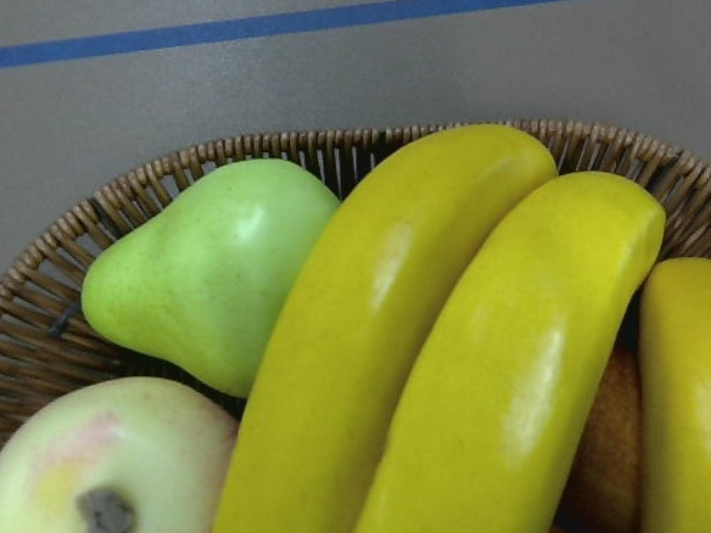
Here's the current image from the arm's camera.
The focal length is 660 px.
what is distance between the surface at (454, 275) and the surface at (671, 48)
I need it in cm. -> As the crow flies, the surface at (454, 275) to the surface at (671, 48) is 20.3 centimeters.
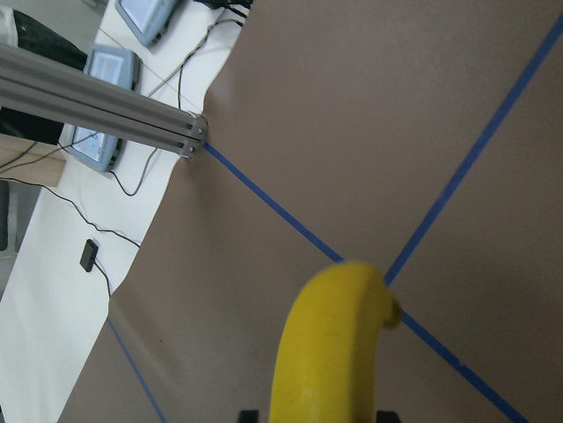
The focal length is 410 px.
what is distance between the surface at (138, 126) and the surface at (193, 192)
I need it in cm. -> As the crow flies, the surface at (138, 126) to the surface at (193, 192) is 14.3 centimeters.
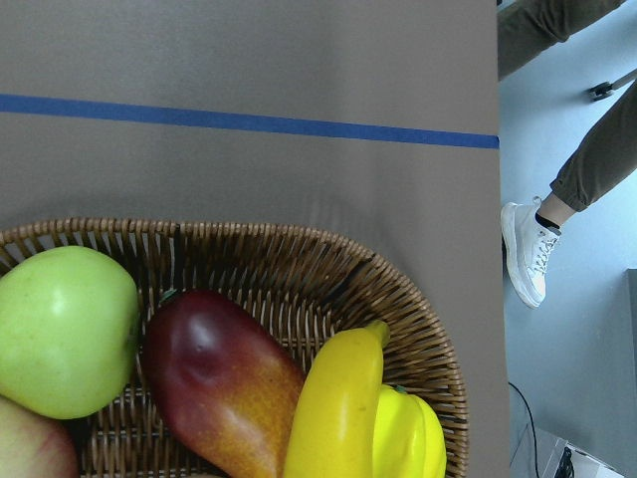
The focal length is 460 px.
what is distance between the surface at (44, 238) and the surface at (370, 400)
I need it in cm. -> As the crow flies, the surface at (44, 238) to the surface at (370, 400) is 19.1 centimeters.
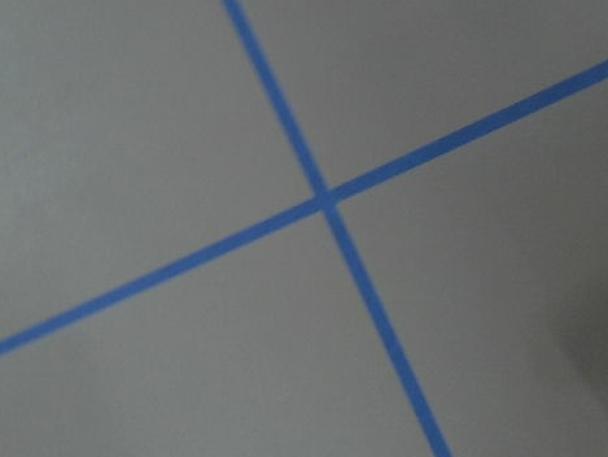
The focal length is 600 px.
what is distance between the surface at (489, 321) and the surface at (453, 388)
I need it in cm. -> As the crow flies, the surface at (489, 321) to the surface at (453, 388) is 4.8 centimeters.
